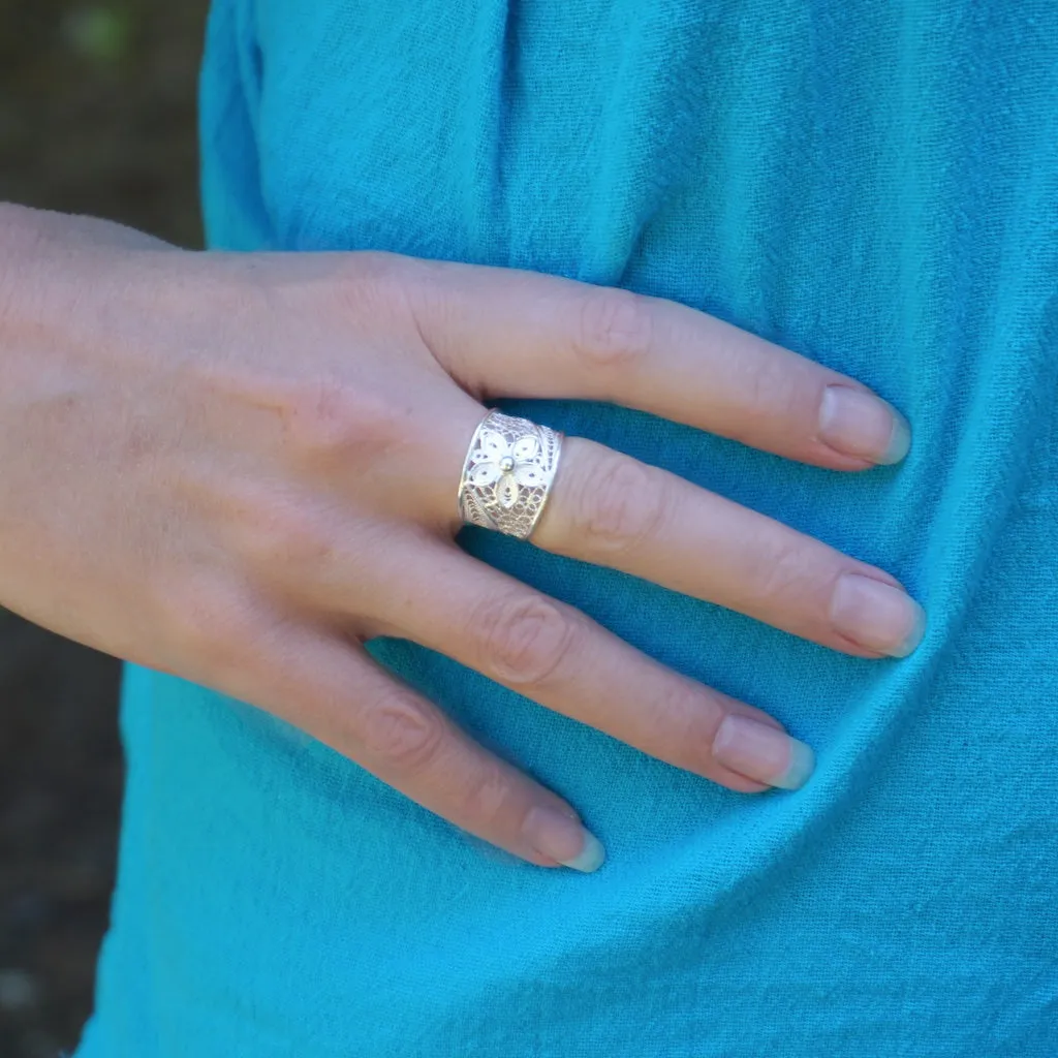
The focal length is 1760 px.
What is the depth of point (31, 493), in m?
0.309
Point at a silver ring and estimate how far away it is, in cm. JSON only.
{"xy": [508, 474], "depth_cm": 29.4}
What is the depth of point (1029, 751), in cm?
28.6
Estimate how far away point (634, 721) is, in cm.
29.9
